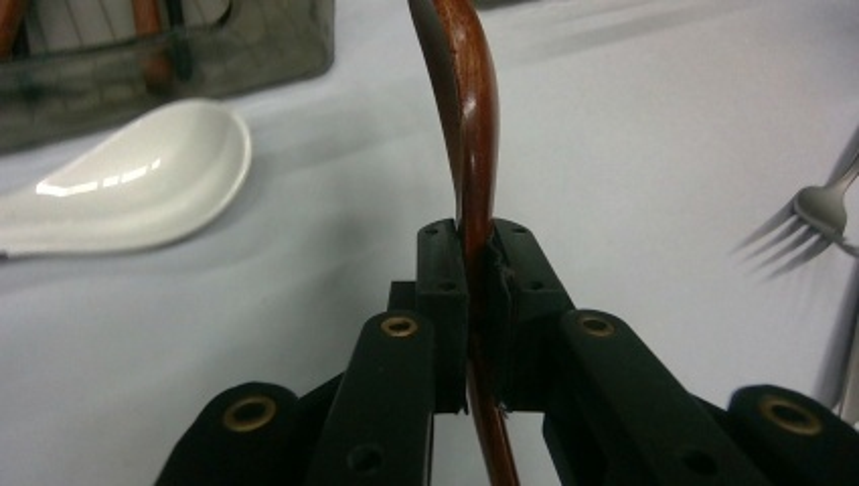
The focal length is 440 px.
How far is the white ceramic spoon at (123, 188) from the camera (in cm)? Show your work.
Physical size: about 3.5 cm
Edges: (98, 143), (156, 246)
Size in the image = sqrt((156 - 98)^2 + (246 - 143)^2) = 118 px
Depth = focal length * physical size / size in the image = 440 * 3.5 / 118 = 13.1 cm
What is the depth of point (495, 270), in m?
0.09
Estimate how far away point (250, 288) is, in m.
0.13
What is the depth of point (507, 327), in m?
0.08
